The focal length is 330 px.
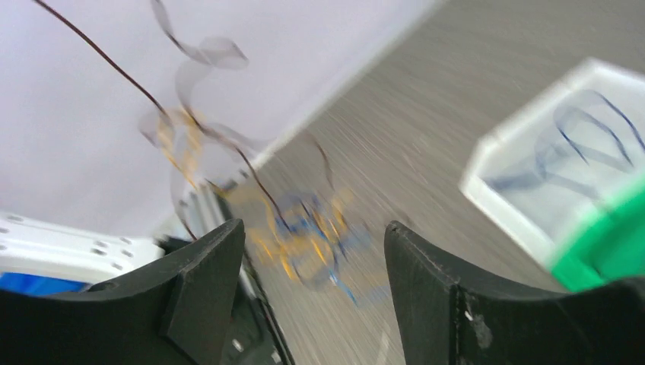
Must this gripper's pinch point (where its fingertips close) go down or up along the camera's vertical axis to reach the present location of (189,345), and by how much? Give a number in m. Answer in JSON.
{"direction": "down", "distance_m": 0.024}

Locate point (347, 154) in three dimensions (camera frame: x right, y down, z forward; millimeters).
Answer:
(49, -55, 568)

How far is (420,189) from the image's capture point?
1.496 ft

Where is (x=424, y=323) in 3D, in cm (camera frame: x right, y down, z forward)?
(3.0, 3.9, 9.3)

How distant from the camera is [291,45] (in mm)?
671

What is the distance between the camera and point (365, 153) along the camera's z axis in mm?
547

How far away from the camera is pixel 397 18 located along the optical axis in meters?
0.75

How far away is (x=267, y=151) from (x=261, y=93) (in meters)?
0.12

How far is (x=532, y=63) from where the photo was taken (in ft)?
1.54

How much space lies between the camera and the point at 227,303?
4.81 inches

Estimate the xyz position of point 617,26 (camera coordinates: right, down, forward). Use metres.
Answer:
(0.397, -0.213, 0.434)

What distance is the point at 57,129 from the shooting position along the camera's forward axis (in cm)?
56.4

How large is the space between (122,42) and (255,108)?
10.36 inches

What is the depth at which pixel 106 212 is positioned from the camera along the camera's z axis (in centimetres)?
68.5

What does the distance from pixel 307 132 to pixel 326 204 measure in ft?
0.62

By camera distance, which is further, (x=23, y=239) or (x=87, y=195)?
(x=87, y=195)

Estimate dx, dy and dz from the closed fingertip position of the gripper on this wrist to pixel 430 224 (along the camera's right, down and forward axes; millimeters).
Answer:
(146, 31, 272)

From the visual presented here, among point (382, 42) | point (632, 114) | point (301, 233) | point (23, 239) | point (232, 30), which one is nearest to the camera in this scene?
point (632, 114)

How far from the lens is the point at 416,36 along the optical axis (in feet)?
2.11

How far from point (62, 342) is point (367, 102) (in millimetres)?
607

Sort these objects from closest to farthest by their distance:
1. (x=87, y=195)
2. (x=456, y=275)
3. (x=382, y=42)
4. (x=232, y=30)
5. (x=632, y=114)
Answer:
(x=456, y=275)
(x=632, y=114)
(x=232, y=30)
(x=87, y=195)
(x=382, y=42)

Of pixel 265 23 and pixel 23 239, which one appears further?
pixel 265 23

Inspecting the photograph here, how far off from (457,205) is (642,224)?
169 millimetres

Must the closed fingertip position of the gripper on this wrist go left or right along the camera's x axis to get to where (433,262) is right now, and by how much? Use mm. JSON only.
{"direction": "right", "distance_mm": 36}

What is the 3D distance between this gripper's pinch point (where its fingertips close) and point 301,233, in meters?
0.38

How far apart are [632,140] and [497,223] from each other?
0.533ft

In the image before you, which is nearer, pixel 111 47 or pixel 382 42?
pixel 111 47
